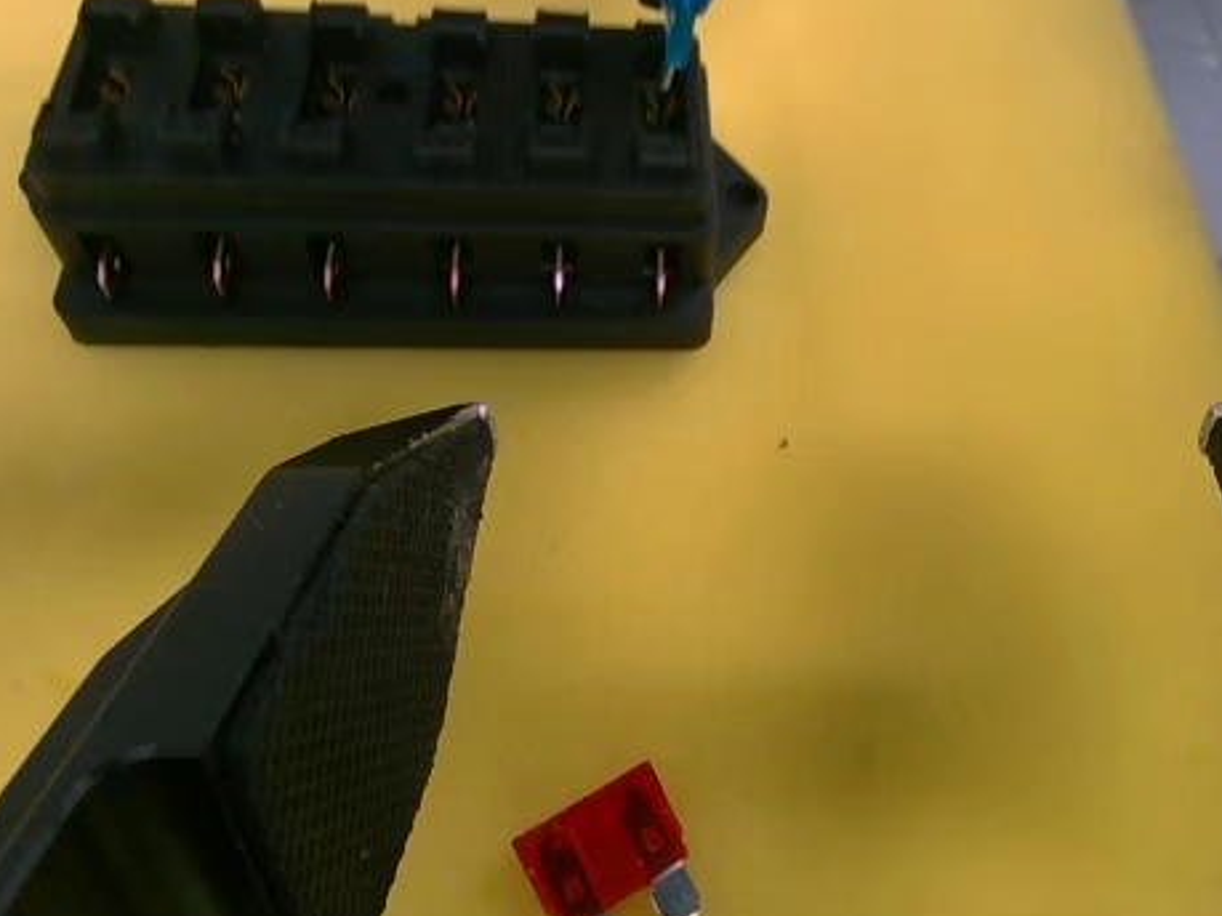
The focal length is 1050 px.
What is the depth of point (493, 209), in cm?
14.4
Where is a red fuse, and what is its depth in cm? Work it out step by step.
Location: (608, 869)
Edge pixels: (549, 913), (682, 834)
Apparent size = √((682 - 549)² + (913 - 834)²) = 155 px
Real size ≈ 1.7 cm
Depth = focal length × real size / apparent size = 1050 × 1.7 / 155 = 11.5 cm
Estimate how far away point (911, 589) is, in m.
0.148
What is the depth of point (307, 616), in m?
0.063
